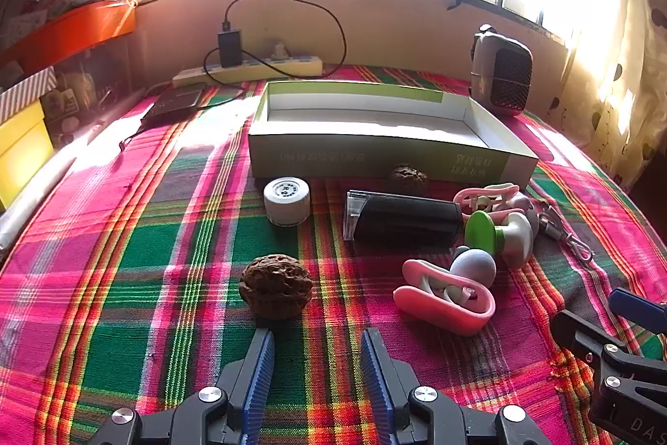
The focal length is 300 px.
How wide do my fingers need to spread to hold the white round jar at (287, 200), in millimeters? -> I'd say 27 millimeters.
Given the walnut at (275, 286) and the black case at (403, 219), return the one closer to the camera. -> The walnut, I think.
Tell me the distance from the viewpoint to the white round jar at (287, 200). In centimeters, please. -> About 16.6 centimeters from the camera.
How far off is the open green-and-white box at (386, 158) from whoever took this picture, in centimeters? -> 20.2 centimeters.
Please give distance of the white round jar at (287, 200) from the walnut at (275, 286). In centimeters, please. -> That's roughly 6.3 centimeters.
